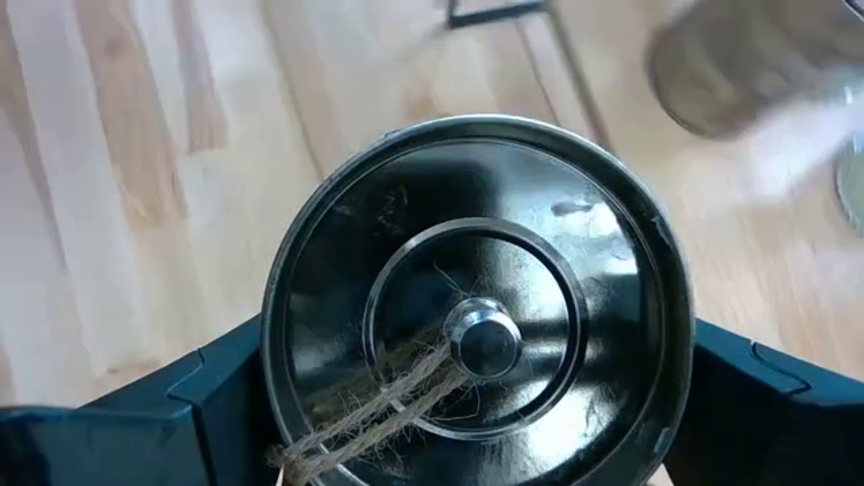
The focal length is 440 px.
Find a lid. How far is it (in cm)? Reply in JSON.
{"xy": [481, 235], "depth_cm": 7.8}
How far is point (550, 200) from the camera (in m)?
0.078
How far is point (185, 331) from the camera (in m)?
0.314
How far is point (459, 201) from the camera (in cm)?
7.8
